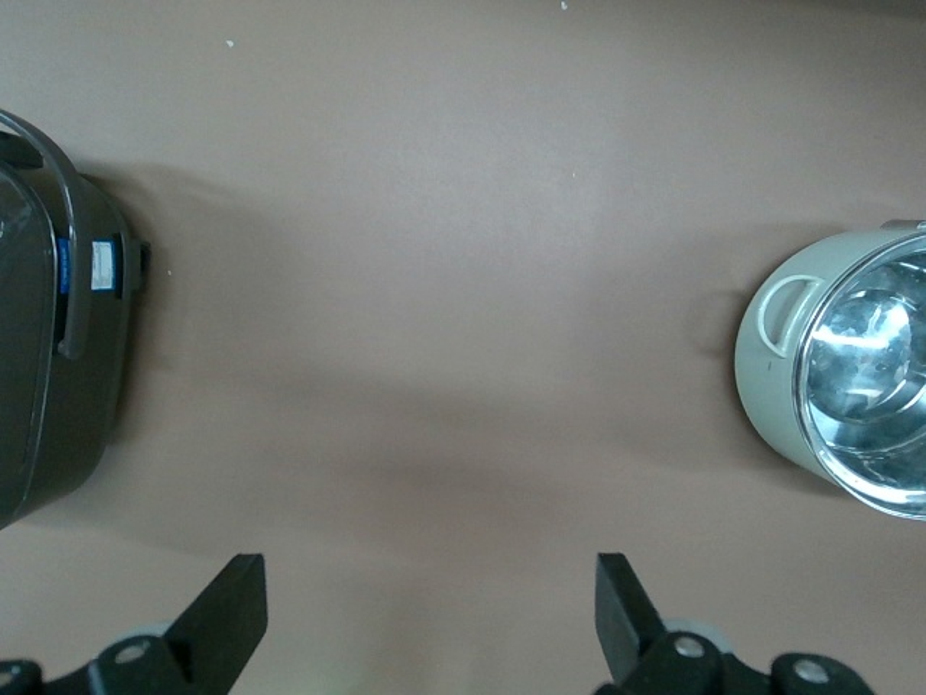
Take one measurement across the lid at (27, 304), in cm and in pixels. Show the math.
True size: about 24.6 cm
Edges: (27, 187), (27, 482)
Apparent size = 482 - 187 = 295 px
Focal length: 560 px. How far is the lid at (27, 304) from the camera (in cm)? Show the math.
Distance from the camera = focal length * true size / apparent size = 560 * 24.6 / 295 = 46.7 cm
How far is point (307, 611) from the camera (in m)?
0.649
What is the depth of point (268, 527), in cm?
63.7
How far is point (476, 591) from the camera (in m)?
0.640
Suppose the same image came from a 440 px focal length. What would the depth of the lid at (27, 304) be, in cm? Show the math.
Distance from the camera = focal length * true size / apparent size = 440 * 24.6 / 295 = 36.7 cm
